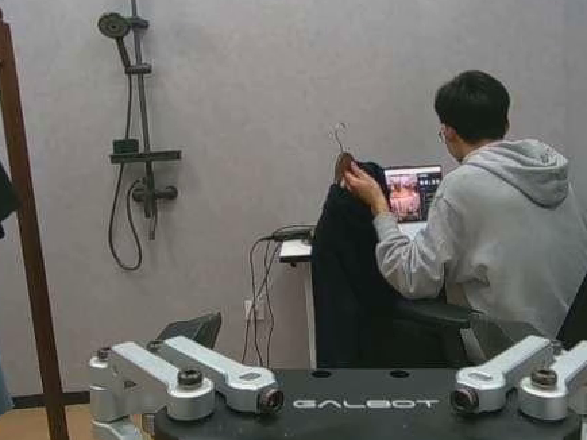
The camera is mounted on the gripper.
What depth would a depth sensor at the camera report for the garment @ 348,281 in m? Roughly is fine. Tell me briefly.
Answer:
The garment @ 348,281 appears at a camera distance of 1.4 m.
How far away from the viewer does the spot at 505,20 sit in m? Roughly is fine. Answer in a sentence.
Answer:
From the viewpoint of this photo, the spot at 505,20 is 2.1 m away.
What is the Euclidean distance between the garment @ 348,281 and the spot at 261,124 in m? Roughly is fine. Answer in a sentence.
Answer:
The straight-line distance between the garment @ 348,281 and the spot at 261,124 is 1.1 m.
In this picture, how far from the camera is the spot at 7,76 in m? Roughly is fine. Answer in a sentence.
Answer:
In camera coordinates, the spot at 7,76 has a depth of 1.4 m.
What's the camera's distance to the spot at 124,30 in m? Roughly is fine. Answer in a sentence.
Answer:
The distance between the camera and the spot at 124,30 comes out to 2.0 m.
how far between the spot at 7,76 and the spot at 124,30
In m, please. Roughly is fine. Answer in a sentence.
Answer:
distance from the spot at 7,76 to the spot at 124,30 is roughly 0.7 m
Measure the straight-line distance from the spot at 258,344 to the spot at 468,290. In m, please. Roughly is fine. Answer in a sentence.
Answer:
The spot at 258,344 and the spot at 468,290 are 1.3 m apart.
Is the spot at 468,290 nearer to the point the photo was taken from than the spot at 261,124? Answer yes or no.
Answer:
Yes
